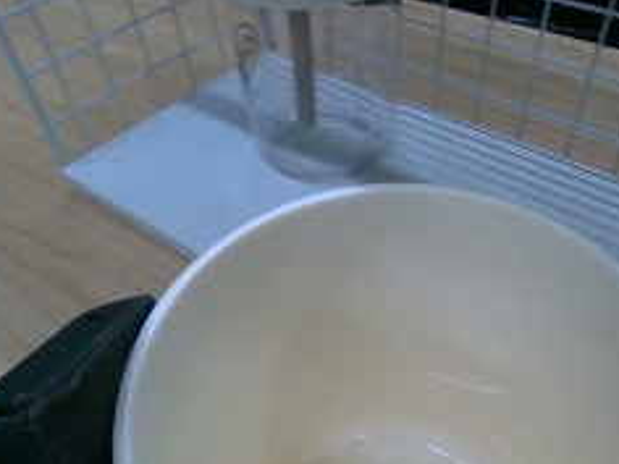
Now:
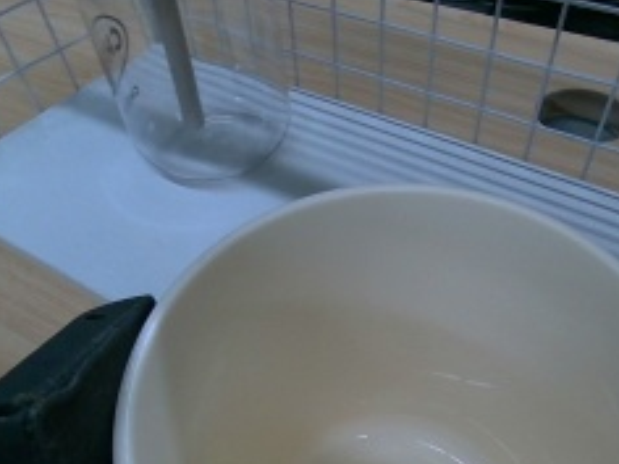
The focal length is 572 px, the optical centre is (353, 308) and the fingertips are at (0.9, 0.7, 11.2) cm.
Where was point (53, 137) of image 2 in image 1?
[175, 130]
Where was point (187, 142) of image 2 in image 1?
[298, 141]
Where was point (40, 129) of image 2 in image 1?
[163, 123]
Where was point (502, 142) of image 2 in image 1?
[592, 157]
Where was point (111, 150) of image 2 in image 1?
[229, 144]
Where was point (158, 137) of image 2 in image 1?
[273, 135]
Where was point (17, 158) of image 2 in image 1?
[143, 147]
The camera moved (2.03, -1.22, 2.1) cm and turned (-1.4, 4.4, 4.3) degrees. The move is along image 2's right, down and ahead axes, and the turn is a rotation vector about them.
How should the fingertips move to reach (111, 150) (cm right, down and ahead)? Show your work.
In image 1: (229, 144)
Lens distortion: small
With the camera's turn undone = (229, 144) rotated by (1.4, -4.4, -4.3) degrees = (168, 137)
Shift in x = 168 - 111 = 57 px
Pixels from centre = 168 - 353 = -185 px
Depth = (focal length * move right - pixels from centre * move ahead) / shift = (572 * 2.03 - (-185) * 2.1) / 57 = (1161.16 - (-388.5)) / 57 = 1549.66 / 57 = 27.2 cm
Right of the camera = (x - centre x) * depth / focal length = (111 - 353) * 27.2 / 572 = -11.5 cm
Down from the camera = (y - centre y) * depth / focal length = (150 - 308) * 27.2 / 572 = -7.5 cm
From the fingertips = (right, down, depth) - fingertips = (-11.5, -7.5, 27.2) - (0.9, 0.7, 11.2) = (-12.4, -8.2, 16.0) cm
Would closing now pinch that exact spot? no
